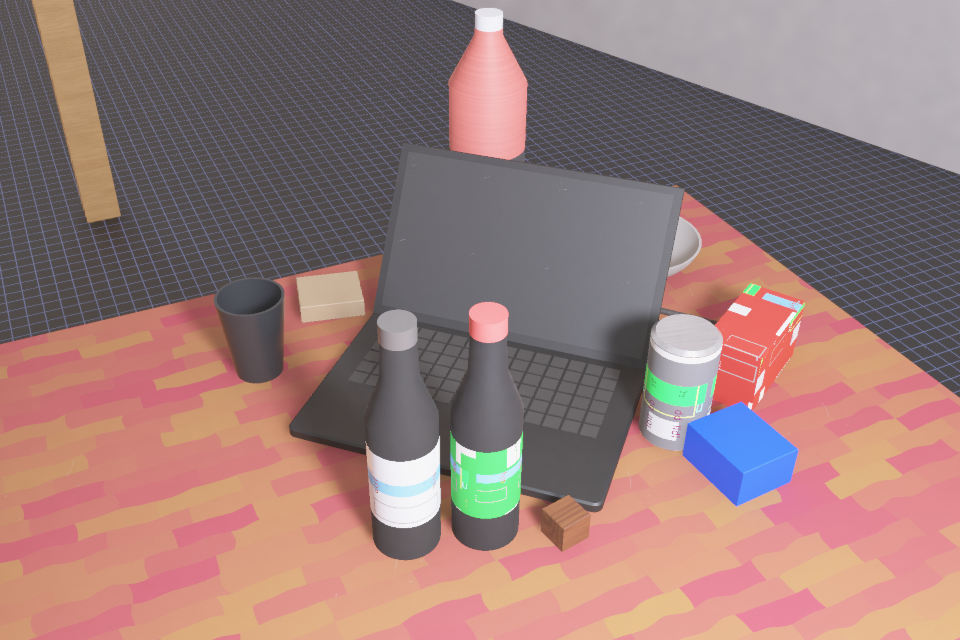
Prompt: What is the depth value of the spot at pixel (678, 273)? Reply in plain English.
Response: It's 49.3 inches away.

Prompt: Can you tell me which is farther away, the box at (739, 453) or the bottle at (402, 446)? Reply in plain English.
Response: the box

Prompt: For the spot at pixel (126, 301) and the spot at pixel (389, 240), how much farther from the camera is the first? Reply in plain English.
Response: The spot at pixel (126, 301) is farther by 53.9 inches.

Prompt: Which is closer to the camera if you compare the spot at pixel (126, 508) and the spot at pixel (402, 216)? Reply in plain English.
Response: The spot at pixel (126, 508) is closer.

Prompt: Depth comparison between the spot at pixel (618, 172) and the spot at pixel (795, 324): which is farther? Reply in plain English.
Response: The spot at pixel (618, 172).

